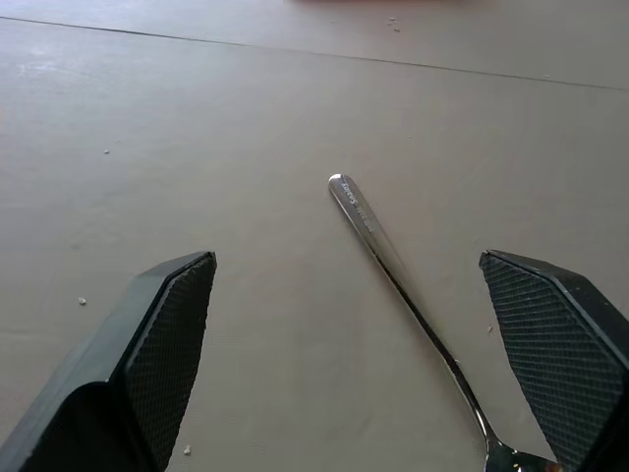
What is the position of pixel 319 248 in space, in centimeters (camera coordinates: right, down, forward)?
(0.2, 0.4, 16.1)

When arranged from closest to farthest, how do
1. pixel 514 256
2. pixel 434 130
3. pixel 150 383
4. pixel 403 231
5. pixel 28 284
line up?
pixel 150 383
pixel 514 256
pixel 28 284
pixel 403 231
pixel 434 130

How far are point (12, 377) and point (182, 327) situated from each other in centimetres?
8.3

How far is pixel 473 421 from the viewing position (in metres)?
0.127

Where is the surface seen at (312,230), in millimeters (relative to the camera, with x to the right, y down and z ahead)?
(-1, -3, 166)

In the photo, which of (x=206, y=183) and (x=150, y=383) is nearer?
(x=150, y=383)

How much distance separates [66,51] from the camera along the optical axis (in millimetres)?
216

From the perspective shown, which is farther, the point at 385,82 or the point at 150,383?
the point at 385,82

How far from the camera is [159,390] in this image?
0.067 m

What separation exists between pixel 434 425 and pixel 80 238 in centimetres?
14.8

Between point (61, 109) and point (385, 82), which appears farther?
point (385, 82)

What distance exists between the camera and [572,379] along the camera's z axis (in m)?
0.068

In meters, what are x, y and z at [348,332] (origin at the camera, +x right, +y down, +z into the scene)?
(0.012, 0.035, 0.144)

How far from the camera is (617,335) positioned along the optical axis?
6.2cm

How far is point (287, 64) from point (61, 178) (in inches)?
5.45

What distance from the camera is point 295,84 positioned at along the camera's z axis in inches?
8.73

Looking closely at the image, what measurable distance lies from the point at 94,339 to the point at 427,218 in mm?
145

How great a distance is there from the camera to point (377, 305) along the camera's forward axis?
0.151m

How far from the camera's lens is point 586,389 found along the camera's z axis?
0.064 m

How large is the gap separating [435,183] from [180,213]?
120 mm

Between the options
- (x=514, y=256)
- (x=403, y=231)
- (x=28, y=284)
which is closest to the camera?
(x=514, y=256)

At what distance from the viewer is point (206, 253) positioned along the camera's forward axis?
3.97 inches

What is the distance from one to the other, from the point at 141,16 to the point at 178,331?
248mm
